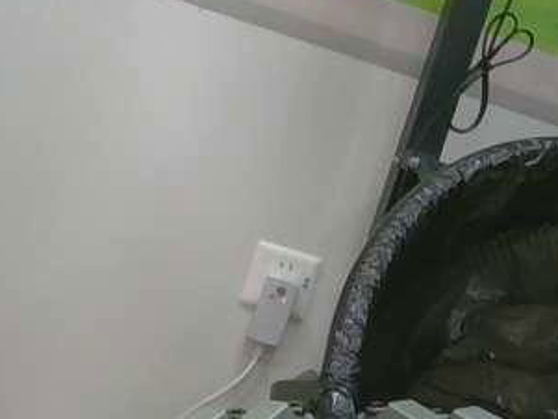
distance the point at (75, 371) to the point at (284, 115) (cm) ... 42.6
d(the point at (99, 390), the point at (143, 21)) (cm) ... 47.3
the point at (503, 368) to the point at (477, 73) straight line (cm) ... 58.3
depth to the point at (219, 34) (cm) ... 91.6
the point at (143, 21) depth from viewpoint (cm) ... 90.8
